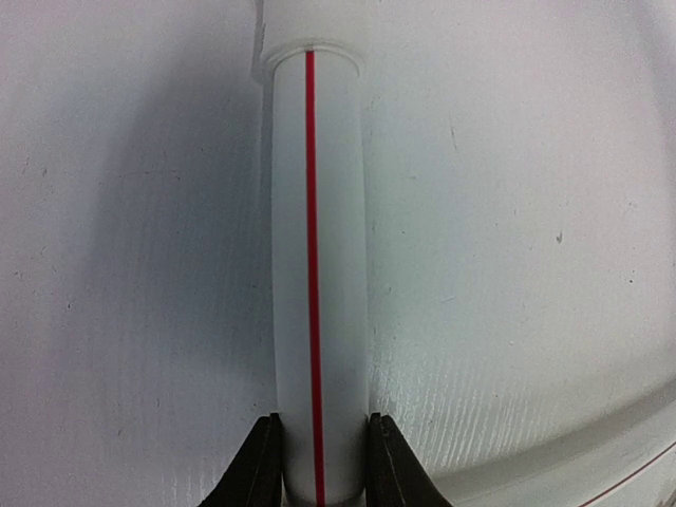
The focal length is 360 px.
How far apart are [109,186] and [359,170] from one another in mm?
82

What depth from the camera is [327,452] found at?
77 mm

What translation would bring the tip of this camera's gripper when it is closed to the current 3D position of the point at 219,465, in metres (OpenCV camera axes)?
(-0.037, 0.022, 0.009)

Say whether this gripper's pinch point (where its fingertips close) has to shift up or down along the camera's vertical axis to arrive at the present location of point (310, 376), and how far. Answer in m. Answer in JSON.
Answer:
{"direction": "up", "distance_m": 0.022}

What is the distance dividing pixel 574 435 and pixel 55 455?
0.717 feet

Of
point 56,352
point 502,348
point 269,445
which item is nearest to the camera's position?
point 269,445

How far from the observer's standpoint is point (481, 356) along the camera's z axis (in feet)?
0.389

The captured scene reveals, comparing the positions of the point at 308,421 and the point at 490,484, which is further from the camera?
the point at 490,484

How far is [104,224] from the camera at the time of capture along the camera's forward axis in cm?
10.3

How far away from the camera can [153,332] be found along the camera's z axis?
0.338 feet

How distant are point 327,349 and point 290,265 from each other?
0.069 feet

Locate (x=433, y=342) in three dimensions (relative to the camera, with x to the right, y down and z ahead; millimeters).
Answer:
(36, 33, 116)

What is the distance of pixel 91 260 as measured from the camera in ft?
0.331

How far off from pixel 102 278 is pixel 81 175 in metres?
0.036

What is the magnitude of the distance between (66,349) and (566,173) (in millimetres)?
208

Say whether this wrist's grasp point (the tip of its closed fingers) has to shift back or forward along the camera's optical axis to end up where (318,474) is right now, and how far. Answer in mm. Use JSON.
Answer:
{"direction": "back", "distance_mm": 19}

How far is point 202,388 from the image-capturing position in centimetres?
10.4

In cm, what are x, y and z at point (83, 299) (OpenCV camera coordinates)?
(-8.1, 1.7, 10.0)

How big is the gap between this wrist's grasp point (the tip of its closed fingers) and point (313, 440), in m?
0.018

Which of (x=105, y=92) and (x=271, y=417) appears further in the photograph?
(x=105, y=92)

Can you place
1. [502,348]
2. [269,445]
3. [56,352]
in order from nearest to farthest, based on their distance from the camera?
1. [269,445]
2. [56,352]
3. [502,348]

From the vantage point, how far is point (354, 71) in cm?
9.3

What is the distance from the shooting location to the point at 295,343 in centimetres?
8.2

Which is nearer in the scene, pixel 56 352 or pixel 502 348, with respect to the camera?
pixel 56 352

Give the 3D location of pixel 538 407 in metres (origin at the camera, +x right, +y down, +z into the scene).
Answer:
(0.086, 0.066, 0.121)

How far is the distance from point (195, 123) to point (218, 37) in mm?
36

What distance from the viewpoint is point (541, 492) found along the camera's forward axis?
4.66 inches
